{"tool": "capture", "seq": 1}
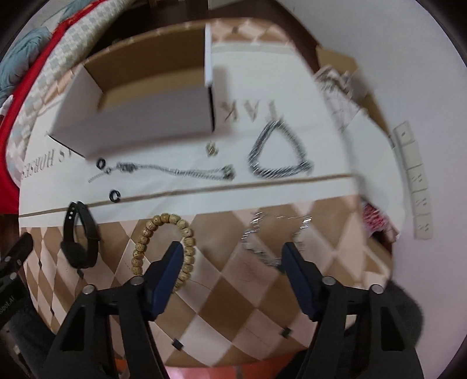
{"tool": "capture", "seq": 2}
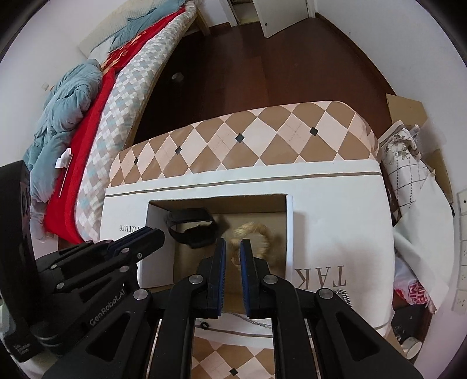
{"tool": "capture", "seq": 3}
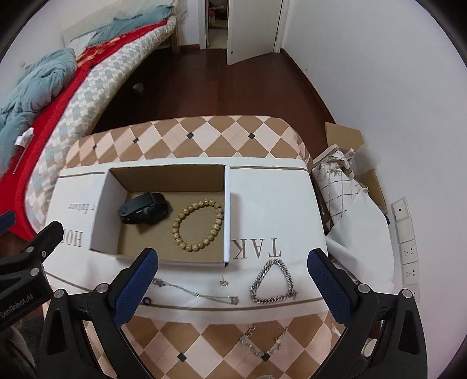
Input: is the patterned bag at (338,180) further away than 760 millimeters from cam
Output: no
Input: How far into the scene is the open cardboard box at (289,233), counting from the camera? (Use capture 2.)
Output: 162 millimeters
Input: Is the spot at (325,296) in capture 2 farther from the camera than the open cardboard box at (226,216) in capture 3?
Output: no
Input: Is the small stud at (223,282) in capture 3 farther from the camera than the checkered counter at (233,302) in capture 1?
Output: yes
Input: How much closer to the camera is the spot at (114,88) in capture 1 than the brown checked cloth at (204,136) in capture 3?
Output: 144 millimeters
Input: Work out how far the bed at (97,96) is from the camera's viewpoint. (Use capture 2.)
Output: 522 millimeters
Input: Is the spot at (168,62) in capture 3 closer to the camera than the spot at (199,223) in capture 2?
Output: no
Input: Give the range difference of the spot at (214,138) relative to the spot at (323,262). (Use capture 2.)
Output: 104 millimeters
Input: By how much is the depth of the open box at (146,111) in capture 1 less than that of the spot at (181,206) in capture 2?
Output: 104 millimeters
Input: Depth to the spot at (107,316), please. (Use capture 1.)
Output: 57 millimeters
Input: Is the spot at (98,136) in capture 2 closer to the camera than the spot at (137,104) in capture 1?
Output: no
